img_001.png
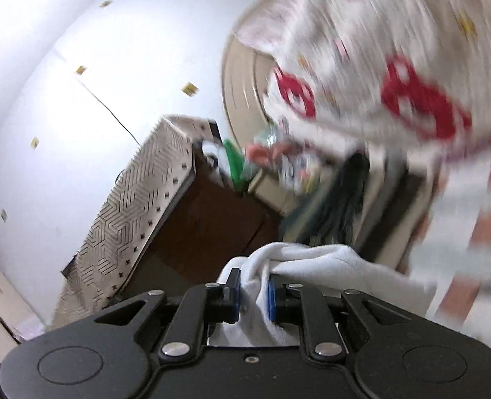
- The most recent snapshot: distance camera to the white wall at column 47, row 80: 1477mm
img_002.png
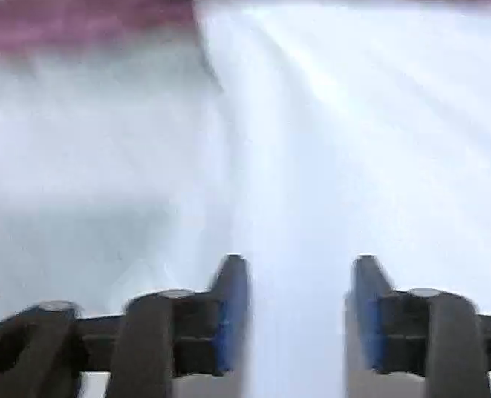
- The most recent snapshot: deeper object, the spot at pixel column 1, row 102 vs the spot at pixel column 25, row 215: the spot at pixel column 1, row 102
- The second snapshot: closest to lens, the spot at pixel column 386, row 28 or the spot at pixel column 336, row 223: the spot at pixel column 336, row 223
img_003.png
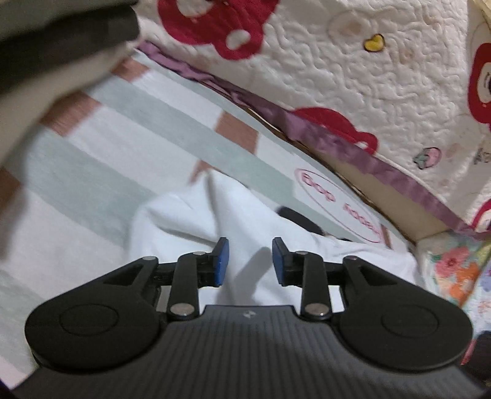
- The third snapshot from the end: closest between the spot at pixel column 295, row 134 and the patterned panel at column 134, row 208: the patterned panel at column 134, row 208
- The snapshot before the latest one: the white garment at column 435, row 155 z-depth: 228mm
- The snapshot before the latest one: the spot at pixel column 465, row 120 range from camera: 237mm
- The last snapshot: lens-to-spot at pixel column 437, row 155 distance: 379mm
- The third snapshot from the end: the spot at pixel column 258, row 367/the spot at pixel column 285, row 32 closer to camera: the spot at pixel column 258, row 367
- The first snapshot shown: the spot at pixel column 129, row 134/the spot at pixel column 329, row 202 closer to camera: the spot at pixel column 329, row 202
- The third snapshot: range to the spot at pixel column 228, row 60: 332mm
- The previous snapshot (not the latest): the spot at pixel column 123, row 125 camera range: 240mm
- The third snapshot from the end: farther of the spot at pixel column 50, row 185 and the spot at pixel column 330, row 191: the spot at pixel column 50, row 185
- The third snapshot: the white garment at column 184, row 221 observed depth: 185mm
